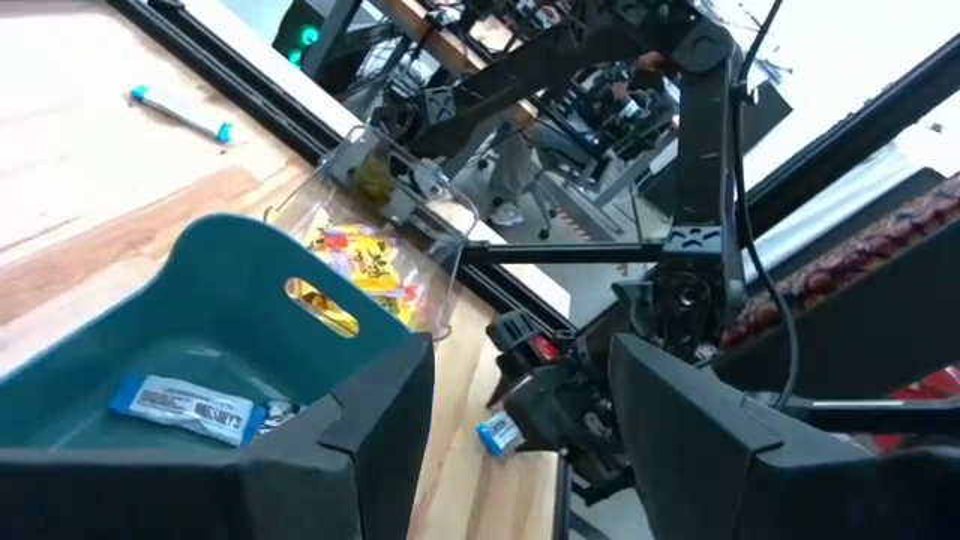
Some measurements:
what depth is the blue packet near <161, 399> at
~0.315m.
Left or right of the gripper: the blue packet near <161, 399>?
Left.
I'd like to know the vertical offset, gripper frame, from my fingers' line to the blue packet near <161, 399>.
0.129m down.
